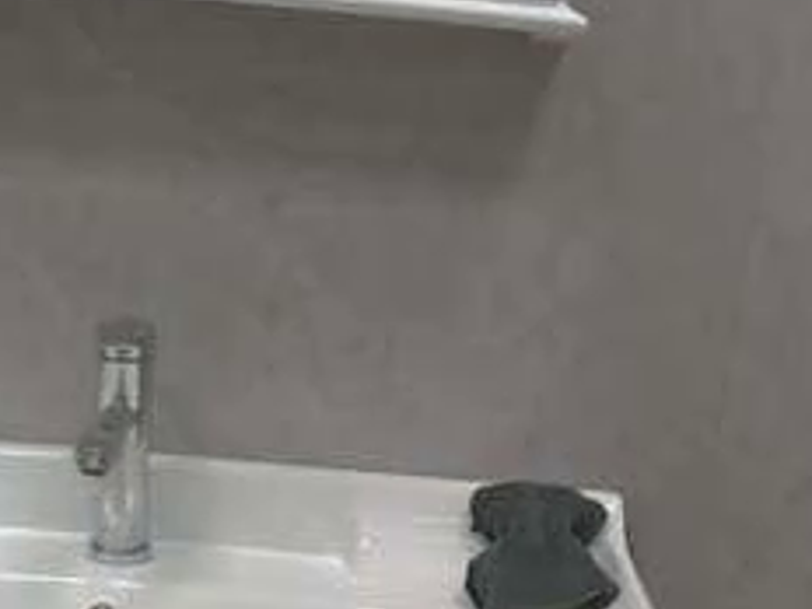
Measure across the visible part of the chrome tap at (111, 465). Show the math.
Actual span ~ 18.6 cm
Edges: (110, 561), (115, 320)
Span in the image = sqrt((115 - 110)**2 + (561 - 320)**2) = 241 px
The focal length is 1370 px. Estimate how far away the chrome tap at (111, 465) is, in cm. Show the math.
Distance from the camera = focal length * actual span / span in the image = 1370 * 18.6 / 241 = 105.7 cm
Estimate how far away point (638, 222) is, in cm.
102.9
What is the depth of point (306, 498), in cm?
106.7
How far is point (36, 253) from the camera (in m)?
1.044
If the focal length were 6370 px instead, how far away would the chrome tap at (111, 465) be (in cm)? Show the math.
Distance from the camera = focal length * actual span / span in the image = 6370 * 18.6 / 241 = 491.6 cm
